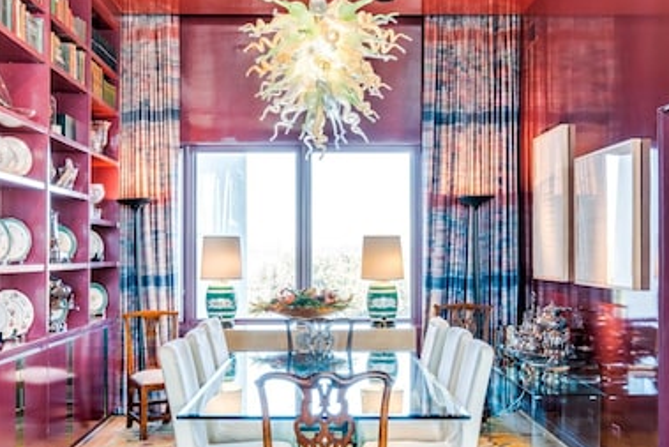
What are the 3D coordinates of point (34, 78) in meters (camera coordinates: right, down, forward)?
(-1.81, -0.87, 4.84)

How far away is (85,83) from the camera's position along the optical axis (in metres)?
5.82

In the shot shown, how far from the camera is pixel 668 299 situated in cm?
410

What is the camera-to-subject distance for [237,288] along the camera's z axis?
23.1 feet

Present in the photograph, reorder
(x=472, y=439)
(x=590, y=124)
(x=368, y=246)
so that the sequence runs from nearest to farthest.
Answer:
1. (x=472, y=439)
2. (x=590, y=124)
3. (x=368, y=246)

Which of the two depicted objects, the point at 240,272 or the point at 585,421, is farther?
the point at 240,272

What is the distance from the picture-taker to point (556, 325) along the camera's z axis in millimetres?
5263

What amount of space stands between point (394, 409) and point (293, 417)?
45 cm

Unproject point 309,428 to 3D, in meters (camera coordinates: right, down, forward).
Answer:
(-0.10, 0.79, 3.05)

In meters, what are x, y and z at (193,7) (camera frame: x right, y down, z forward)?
(-1.18, -1.79, 6.74)

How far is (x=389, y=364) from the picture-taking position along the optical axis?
4508mm

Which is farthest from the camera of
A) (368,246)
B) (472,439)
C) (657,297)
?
(368,246)

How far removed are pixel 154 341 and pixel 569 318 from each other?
10.7 ft

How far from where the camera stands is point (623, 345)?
4632mm

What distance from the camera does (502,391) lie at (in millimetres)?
6724

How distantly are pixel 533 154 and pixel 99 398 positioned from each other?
3.93 metres

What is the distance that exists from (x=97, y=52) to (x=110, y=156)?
35.8 inches

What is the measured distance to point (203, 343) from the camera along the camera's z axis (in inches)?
180

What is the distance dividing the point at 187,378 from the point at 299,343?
1012 mm

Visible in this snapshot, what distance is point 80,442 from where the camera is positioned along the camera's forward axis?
5536 mm

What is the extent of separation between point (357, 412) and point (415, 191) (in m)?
4.07

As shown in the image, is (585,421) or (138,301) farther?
(138,301)

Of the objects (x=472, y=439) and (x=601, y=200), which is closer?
(x=472, y=439)
